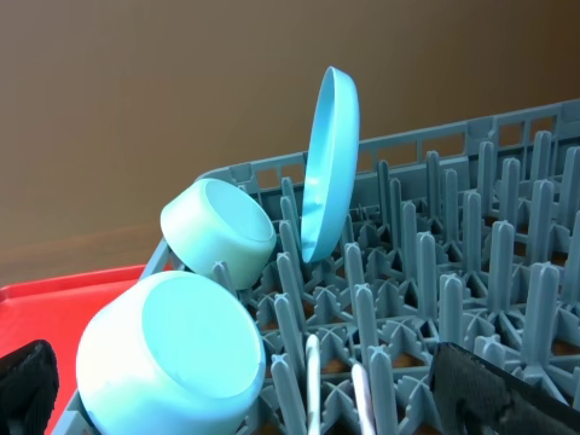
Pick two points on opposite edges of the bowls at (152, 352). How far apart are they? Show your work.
Real span ~ 11.0 cm
Opposite edges: (77, 352), (264, 352)
Apparent span = 264 - 77 = 187 px
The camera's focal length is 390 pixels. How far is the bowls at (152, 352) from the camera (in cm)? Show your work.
Distance = focal length * real span / apparent span = 390 * 11.0 / 187 = 22.9 cm
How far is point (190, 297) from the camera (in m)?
0.24
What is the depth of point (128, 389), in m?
0.20
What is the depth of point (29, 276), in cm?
58.9
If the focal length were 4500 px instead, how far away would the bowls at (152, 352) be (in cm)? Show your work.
Distance = focal length * real span / apparent span = 4500 * 11.0 / 187 = 264.7 cm
